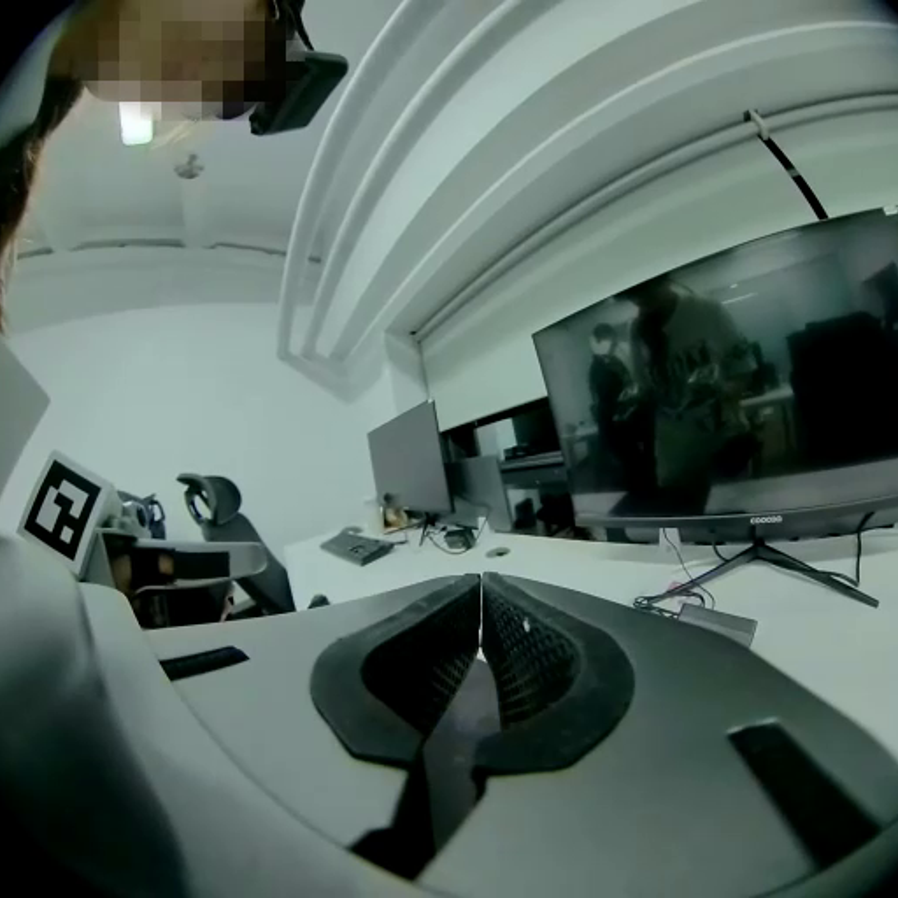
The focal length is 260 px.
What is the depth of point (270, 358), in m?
1.513
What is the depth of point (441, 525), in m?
1.019
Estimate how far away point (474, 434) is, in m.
1.426
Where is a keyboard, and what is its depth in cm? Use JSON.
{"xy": [360, 549], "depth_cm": 80.8}
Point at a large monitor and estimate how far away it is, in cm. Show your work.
Position in the image: (407, 460)
Edges: (399, 416), (417, 513)
Apparent span = √((417 - 399)² + (513 - 416)²) = 99 px
Actual span ≈ 35.7 cm
Depth = focal length · actual span / apparent span = 260 · 35.7 / 99 = 93.8 cm
